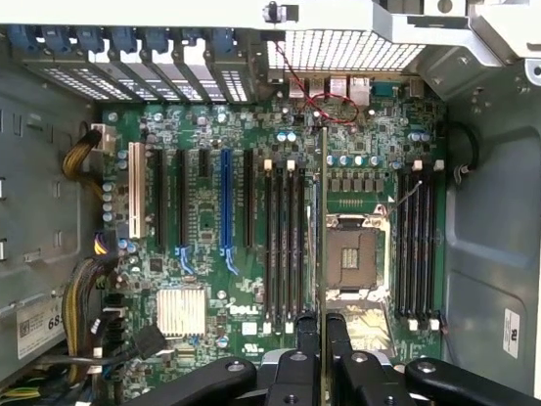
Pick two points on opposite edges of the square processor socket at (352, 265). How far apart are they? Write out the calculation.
True span ~ 5.6 cm
Endpoints: (352, 230), (352, 290)
Span in pixels = 290 - 230 = 60 px
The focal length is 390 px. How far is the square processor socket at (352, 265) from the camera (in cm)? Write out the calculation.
Distance from the camera = focal length * true span / span in pixels = 390 * 5.6 / 60 = 36.4 cm
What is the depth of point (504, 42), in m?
0.215
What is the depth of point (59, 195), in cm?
29.9
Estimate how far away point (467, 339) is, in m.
0.321
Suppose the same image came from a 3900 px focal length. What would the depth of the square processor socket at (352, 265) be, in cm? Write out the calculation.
Distance from the camera = focal length * true span / span in pixels = 3900 * 5.6 / 60 = 364.0 cm
